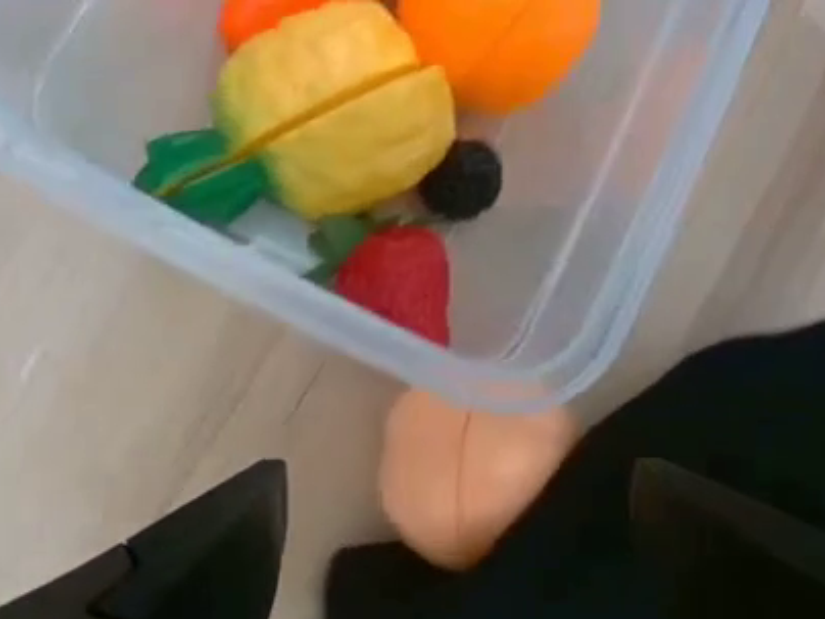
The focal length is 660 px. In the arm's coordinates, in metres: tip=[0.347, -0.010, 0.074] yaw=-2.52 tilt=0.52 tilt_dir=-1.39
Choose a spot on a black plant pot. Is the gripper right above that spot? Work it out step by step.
Black plant pot: at (821, 491)
Spot straight below the gripper: (403, 473)
Error right in the picture ≈ 0.080 m
Error up in the picture ≈ -0.003 m
Picture right, in the arm's axes = (cos(yaw), sin(yaw)) = (cos(-2.52), sin(-2.52)) = (-0.813, -0.582)
Picture up, in the arm's axes = (-sin(yaw), cos(yaw)) = (0.582, -0.813)
Move = error right × picture right + error up × picture up = 0.080 × (-0.813, -0.582) + (-0.003) × (0.582, -0.813) = (-0.067, -0.044) m
Target = tip + move = (0.347, -0.010) + (-0.067, -0.044) = (0.280, -0.054) m
Length of the move = √((-0.067)² + (-0.044)²) = 0.080 m
Lined up (within 0.02 m)? 0.080 ≥ 0.02, so no
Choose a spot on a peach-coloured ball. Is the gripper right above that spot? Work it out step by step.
Peach-coloured ball: at (456, 481)
Spot straight below the gripper: (403, 473)
Error right in the picture ≈ 0.010 m
Error up in the picture ≈ -0.002 m
Picture right, in the arm's axes = (cos(yaw), sin(yaw)) = (cos(-2.52), sin(-2.52)) = (-0.813, -0.582)
Picture up, in the arm's axes = (-sin(yaw), cos(yaw)) = (0.582, -0.813)
Move = error right × picture right + error up × picture up = 0.010 × (-0.813, -0.582) + (-0.002) × (0.582, -0.813) = (-0.009, -0.004) m
Target = tip + move = (0.347, -0.010) + (-0.009, -0.004) = (0.338, -0.014) m
Length of the move = √((-0.009)² + (-0.004)²) = 0.010 m
Lined up (within 0.02 m)? 0.010 < 0.02, so yes
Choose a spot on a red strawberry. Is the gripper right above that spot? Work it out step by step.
Red strawberry: at (397, 276)
Spot straight below the gripper: (403, 473)
Error right in the picture ≈ -0.001 m
Error up in the picture ≈ 0.049 m
Picture right, in the arm's axes = (cos(yaw), sin(yaw)) = (cos(-2.52), sin(-2.52)) = (-0.813, -0.582)
Picture up, in the arm's axes = (-sin(yaw), cos(yaw)) = (0.582, -0.813)
Move = error right × picture right + error up × picture up = -0.001 × (-0.813, -0.582) + 0.049 × (0.582, -0.813) = (0.029, -0.039) m
Target = tip + move = (0.347, -0.010) + (0.029, -0.039) = (0.376, -0.049) m
Length of the move = √(0.029² + (-0.039)²) = 0.049 m
Lined up (within 0.02 m)? 0.049 ≥ 0.02, so no
